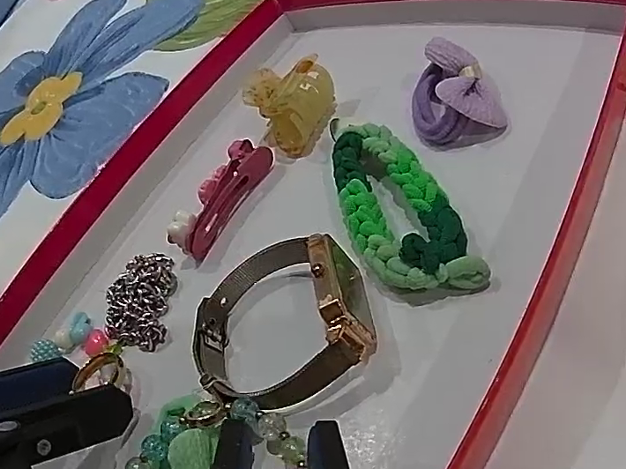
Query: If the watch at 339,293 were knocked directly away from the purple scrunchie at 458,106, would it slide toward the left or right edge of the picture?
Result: Left.
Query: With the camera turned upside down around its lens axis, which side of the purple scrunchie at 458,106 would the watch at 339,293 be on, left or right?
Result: Right.
